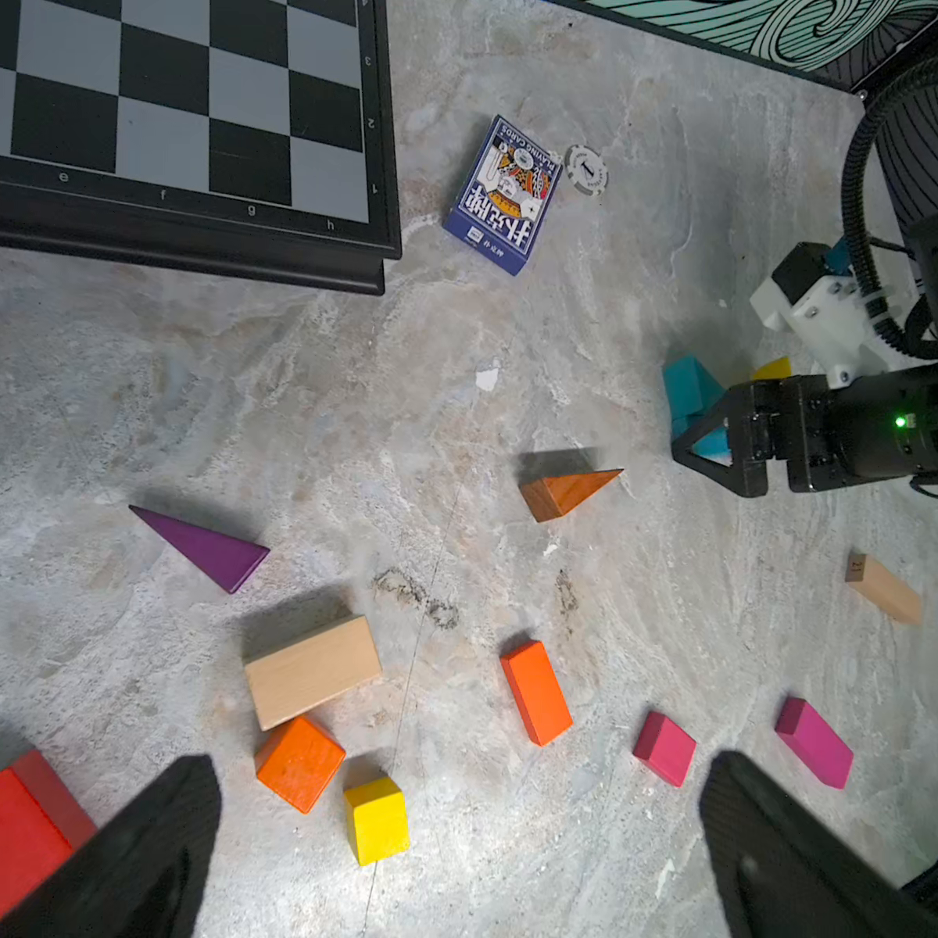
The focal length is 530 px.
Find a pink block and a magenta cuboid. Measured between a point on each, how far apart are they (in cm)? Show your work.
Pink block: pixel (665, 747), depth ≈ 33.1 cm
Magenta cuboid: pixel (812, 742), depth ≈ 37.8 cm
Offset in the image plane ≈ 12.6 cm
Depth offset = 37.8 - 33.1 = 4.7 cm
Total distance = √(offset in the image plane² + depth offset²) = √(12.6² + 4.7²) = 13.4 cm
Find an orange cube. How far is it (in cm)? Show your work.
Position in the image: (299, 764)
Opposite edges: (267, 737), (329, 784)
Apparent size = √((329 - 267)² + (784 - 737)²) = 78 px
Physical size ≈ 3.4 cm
Distance from the camera = focal length × physical size / apparent size = 530 × 3.4 / 78 = 23.1 cm
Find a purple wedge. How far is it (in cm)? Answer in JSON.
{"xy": [207, 548], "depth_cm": 23.8}
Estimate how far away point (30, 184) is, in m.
0.23
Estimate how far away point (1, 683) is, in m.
0.23
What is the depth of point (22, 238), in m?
0.25
